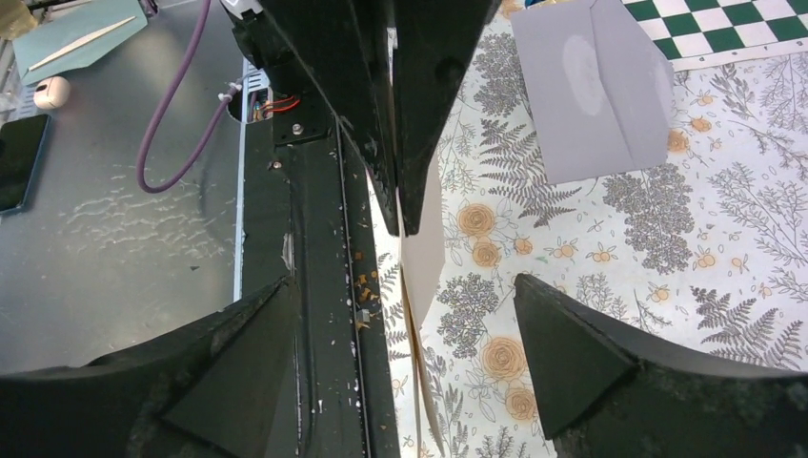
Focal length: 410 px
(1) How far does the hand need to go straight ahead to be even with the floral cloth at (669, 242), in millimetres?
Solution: 174 millimetres
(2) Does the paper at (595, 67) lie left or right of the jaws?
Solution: right
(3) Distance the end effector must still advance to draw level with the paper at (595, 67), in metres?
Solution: 0.366 metres
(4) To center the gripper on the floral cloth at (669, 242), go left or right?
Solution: right
